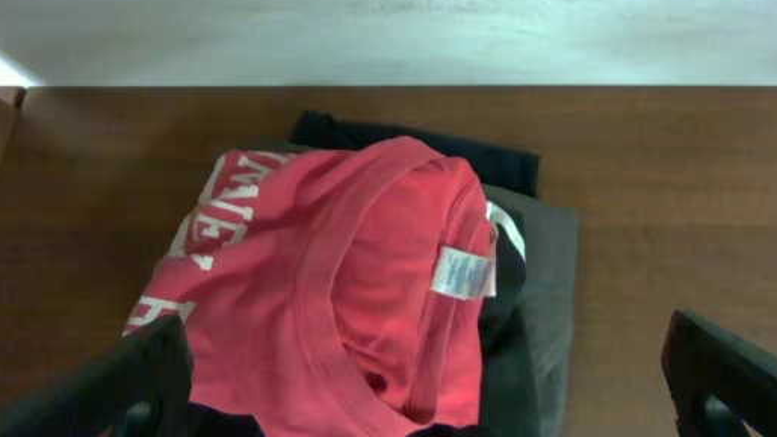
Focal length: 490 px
Q: Exercise: find the lateral displacement from the fingertips to the grey garment @ (544, 301).
a) 85 millimeters left b) 85 millimeters right
A: b
Q: Exercise: find the lateral displacement from the fingertips to the black garment @ (505, 167).
a) 69 millimeters right b) 69 millimeters left
A: a
Q: At what distance from the camera does the grey garment @ (544, 301) appear?
a) 366 millimeters b) 609 millimeters
A: a
